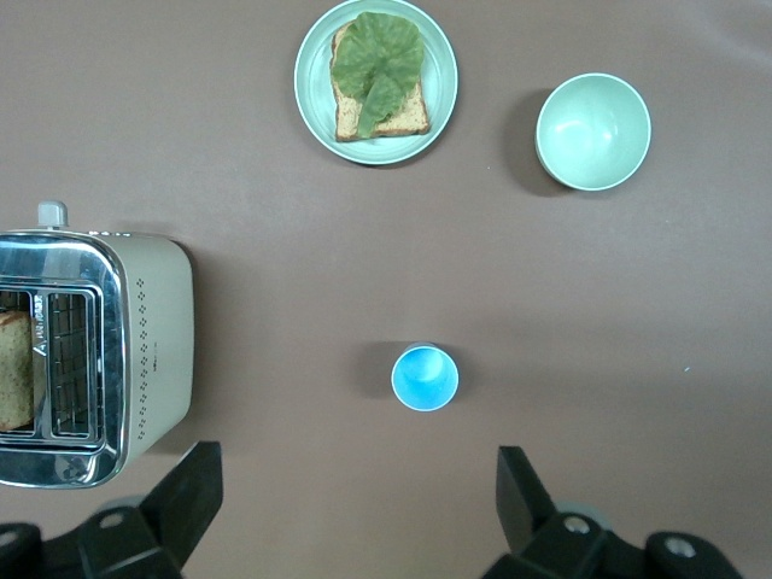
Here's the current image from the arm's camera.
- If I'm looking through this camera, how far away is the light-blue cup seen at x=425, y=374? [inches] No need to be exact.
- 24 inches.
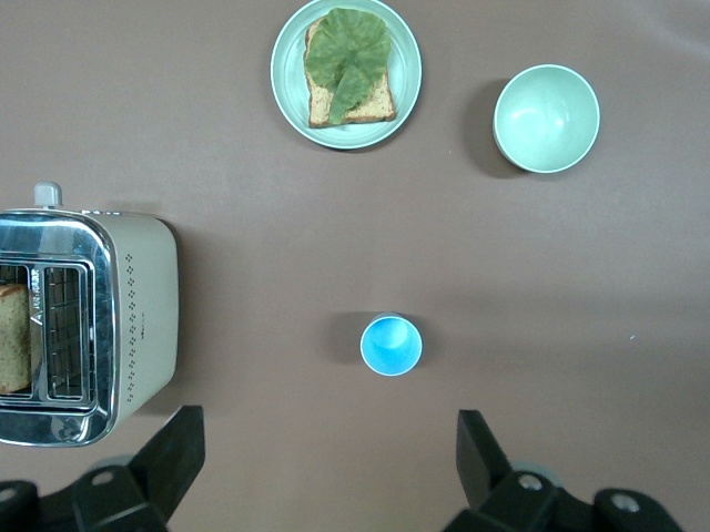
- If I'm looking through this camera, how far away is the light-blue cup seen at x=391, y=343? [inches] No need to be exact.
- 24 inches.
